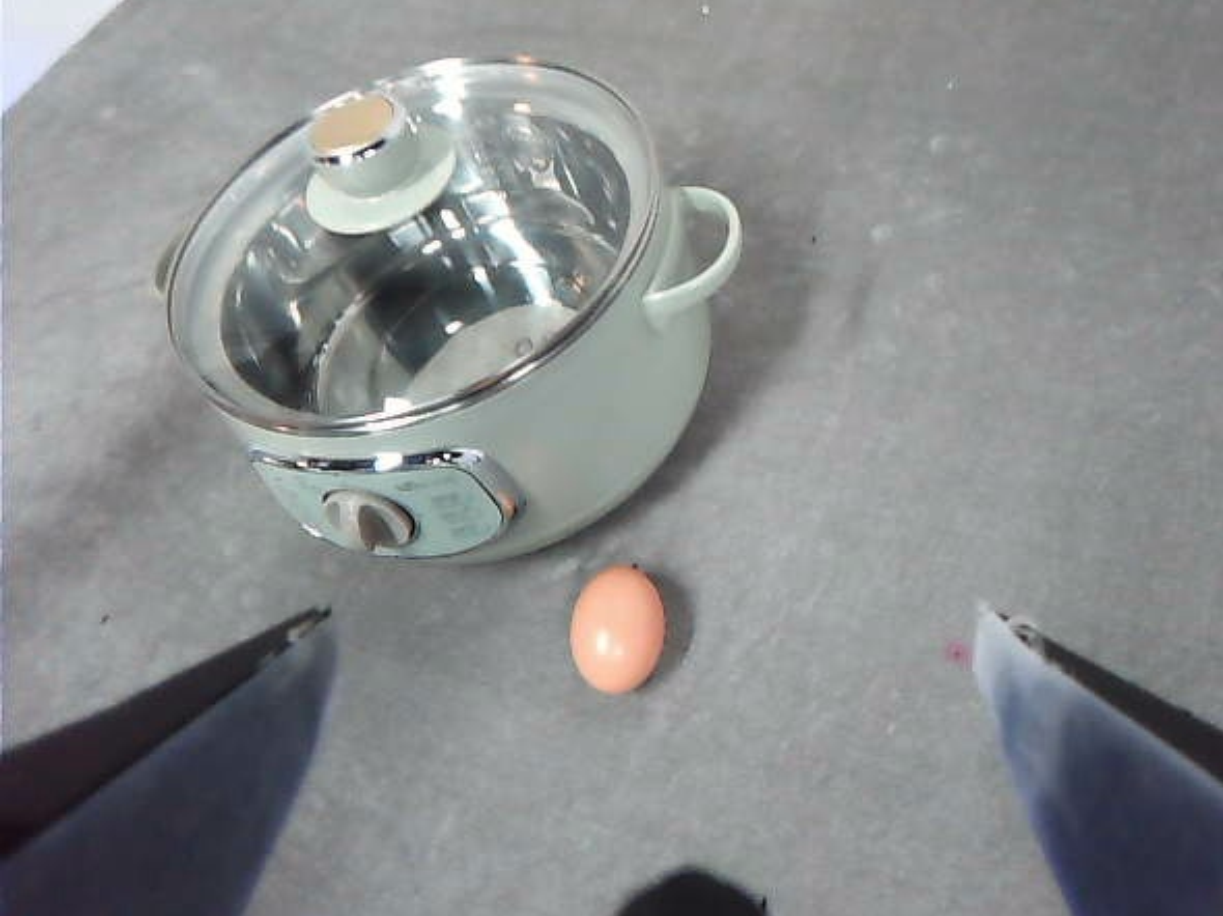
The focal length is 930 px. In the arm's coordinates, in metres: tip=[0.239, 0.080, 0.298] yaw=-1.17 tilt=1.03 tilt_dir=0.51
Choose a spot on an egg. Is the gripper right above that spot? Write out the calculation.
Egg: pixel (618, 606)
Spot straight below the gripper: below the image
Error right in the image ≈ -0.070 m
Error up in the image ≈ 0.137 m
Image right, in the arm's axes = (cos(yaw), sin(yaw)) = (cos(-1.17), sin(-1.17)) = (0.390, -0.921)
Image up, in the arm's axes = (-sin(yaw), cos(yaw)) = (0.921, 0.390)
Move = error right · image right + error up · image up = -0.070 · (0.390, -0.921) + 0.137 · (0.921, 0.390) = (0.099, 0.118) m
New position = tip + move = (0.239, 0.080) + (0.099, 0.118) = (0.338, 0.198) m
Length of the move = √(0.099² + 0.118²) = 0.154 m
Lined up (within 0.02 m)? 0.154 ≥ 0.02, so no
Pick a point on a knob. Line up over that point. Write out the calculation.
Knob: pixel (361, 519)
Spot straight below the gripper: below the image
Error right in the image ≈ -0.170 m
Error up in the image ≈ 0.158 m
Image right, in the arm's axes = (cos(yaw), sin(yaw)) = (cos(-1.17), sin(-1.17)) = (0.390, -0.921)
Image up, in the arm's axes = (-sin(yaw), cos(yaw)) = (0.921, 0.390)
Move = error right · image right + error up · image up = -0.170 · (0.390, -0.921) + 0.158 · (0.921, 0.390) = (0.079, 0.218) m
New position = tip + move = (0.239, 0.080) + (0.079, 0.218) = (0.318, 0.298) m
Length of the move = √(0.079² + 0.218²) = 0.232 m
Lined up before moving (within 0.02 m)? 0.232 ≥ 0.02, so no
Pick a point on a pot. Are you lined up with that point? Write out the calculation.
Pot: pixel (440, 311)
Spot straight below the gripper: below the image
Error right in the image ≈ -0.180 m
Error up in the image ≈ 0.329 m
Image right, in the arm's axes = (cos(yaw), sin(yaw)) = (cos(-1.17), sin(-1.17)) = (0.390, -0.921)
Image up, in the arm's axes = (-sin(yaw), cos(yaw)) = (0.921, 0.390)
Move = error right · image right + error up · image up = -0.180 · (0.390, -0.921) + 0.329 · (0.921, 0.390) = (0.233, 0.294) m
New position = tip + move = (0.239, 0.080) + (0.233, 0.294) = (0.472, 0.374) m
Length of the move = √(0.233² + 0.294²) = 0.375 m
Lined up (within 0.02 m)? 0.375 ≥ 0.02, so no
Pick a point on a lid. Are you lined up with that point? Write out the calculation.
Lid: pixel (417, 243)
Spot straight below the gripper: below the image
Error right in the image ≈ -0.178 m
Error up in the image ≈ 0.338 m
Image right, in the arm's axes = (cos(yaw), sin(yaw)) = (cos(-1.17), sin(-1.17)) = (0.390, -0.921)
Image up, in the arm's axes = (-sin(yaw), cos(yaw)) = (0.921, 0.390)
Move = error right · image right + error up · image up = -0.178 · (0.390, -0.921) + 0.338 · (0.921, 0.390) = (0.242, 0.296) m
New position = tip + move = (0.239, 0.080) + (0.242, 0.296) = (0.481, 0.376) m
Length of the move = √(0.242² + 0.296²) = 0.382 m
Lined up (within 0.02 m)? 0.382 ≥ 0.02, so no
